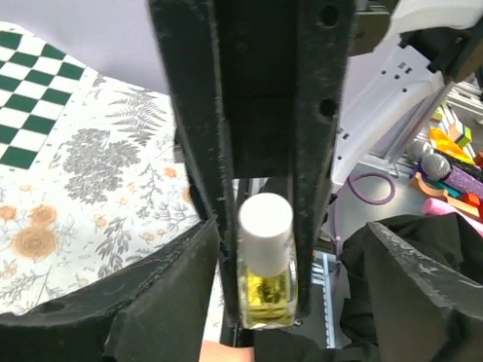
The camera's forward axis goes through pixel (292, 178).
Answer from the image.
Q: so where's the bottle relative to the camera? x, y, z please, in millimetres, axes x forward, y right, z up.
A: (144, -8, -37)
